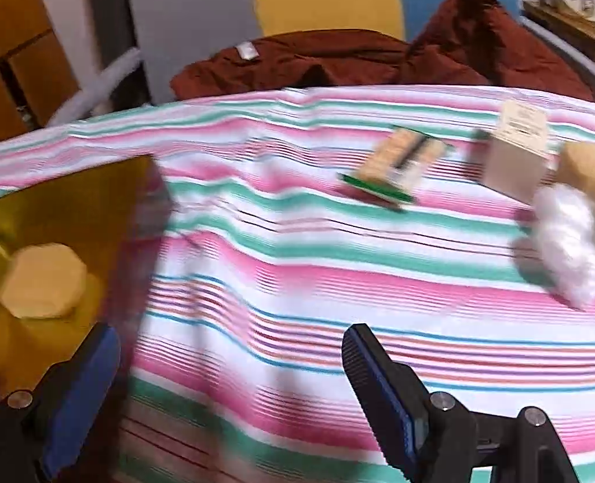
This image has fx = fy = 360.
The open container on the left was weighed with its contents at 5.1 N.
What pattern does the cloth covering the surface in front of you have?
Multicoloured stripes on white

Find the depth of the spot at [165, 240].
0.263 meters.

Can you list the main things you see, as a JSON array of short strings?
["striped cloth", "dark box with a gold-coloured inside", "pale tan piece", "packet with a green edge", "small beige box", "crumpled white item", "dark reddish-brown fabric", "black gripper fingers"]

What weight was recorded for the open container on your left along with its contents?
5.1 N

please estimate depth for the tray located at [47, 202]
0.295 meters.

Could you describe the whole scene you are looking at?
You are looking over a surface covered with a cloth, with your gripper fingers at the bottom of the view. An open container holding a pale tan piece is on the left, and a few small items sit towards the upper right. Dark reddish-brown fabric lies behind the far edge of the surface.

